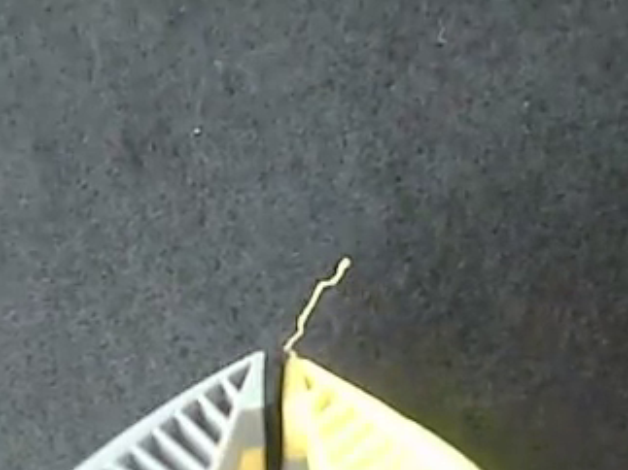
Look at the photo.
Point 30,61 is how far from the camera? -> about 161 mm
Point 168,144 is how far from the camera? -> about 152 mm
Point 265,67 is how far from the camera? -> about 147 mm
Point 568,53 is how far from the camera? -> about 132 mm
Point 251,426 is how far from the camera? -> about 115 mm
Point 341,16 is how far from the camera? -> about 143 mm
